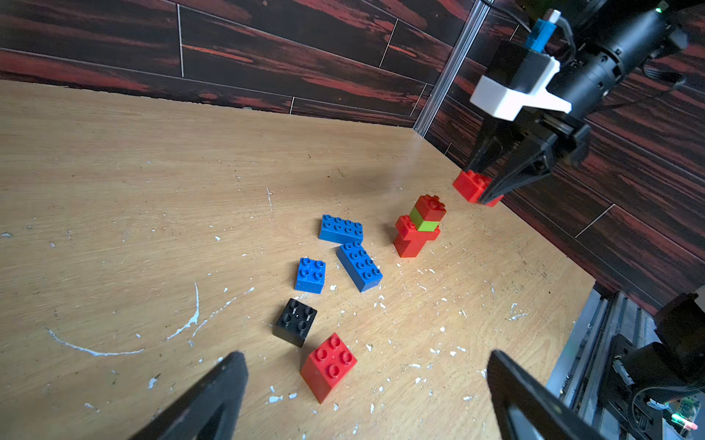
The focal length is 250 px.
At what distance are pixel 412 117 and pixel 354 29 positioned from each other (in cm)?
37.9

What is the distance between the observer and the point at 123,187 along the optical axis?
0.981 ft

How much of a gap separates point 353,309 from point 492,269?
1.026 feet

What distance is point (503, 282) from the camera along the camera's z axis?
45.4 cm

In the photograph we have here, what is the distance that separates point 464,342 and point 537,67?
0.964 feet

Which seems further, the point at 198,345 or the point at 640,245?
the point at 640,245

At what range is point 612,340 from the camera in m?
0.448

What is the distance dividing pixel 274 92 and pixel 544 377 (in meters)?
0.698

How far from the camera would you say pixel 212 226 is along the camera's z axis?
305 millimetres

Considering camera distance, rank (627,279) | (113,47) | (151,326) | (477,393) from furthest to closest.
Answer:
(627,279) → (113,47) → (477,393) → (151,326)

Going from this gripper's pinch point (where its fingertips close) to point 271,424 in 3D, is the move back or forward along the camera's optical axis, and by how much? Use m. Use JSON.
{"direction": "forward", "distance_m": 0.102}

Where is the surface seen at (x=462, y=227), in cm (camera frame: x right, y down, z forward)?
(22.2, 1.1, 54.1)

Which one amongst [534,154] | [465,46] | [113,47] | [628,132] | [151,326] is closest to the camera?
[151,326]

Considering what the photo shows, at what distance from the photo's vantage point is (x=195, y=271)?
25.9 centimetres

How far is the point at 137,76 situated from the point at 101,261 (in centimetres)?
36.5

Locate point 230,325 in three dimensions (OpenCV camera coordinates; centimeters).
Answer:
(-12.5, 9.3, 23.6)

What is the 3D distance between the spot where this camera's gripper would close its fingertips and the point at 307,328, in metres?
0.164

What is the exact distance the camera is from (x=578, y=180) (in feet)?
2.040

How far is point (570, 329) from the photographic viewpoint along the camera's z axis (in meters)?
0.430

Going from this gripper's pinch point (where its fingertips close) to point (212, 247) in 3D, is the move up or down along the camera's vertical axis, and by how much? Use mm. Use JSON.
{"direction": "up", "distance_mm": 23}

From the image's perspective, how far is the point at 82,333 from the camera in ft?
0.636

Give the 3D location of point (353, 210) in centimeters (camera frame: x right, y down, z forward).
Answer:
(-1.2, -1.8, 43.5)

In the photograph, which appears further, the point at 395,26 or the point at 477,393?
the point at 395,26

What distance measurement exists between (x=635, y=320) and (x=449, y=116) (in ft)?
2.252

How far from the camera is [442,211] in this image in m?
0.349

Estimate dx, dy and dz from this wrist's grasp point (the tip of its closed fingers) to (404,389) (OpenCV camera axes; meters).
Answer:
(0.045, 0.112, 0.160)

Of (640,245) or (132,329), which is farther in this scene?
(640,245)
